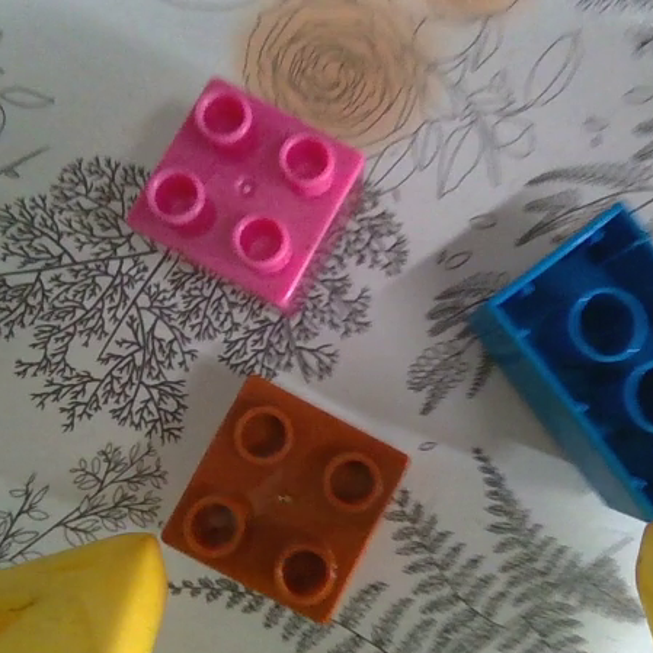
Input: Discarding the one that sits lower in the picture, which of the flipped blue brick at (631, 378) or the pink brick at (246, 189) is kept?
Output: the pink brick
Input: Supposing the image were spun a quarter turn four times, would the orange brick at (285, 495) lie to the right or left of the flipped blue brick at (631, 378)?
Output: left
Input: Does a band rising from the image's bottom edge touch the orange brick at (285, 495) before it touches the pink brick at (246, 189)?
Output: yes
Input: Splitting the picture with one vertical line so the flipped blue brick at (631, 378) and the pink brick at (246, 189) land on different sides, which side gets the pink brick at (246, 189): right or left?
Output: left
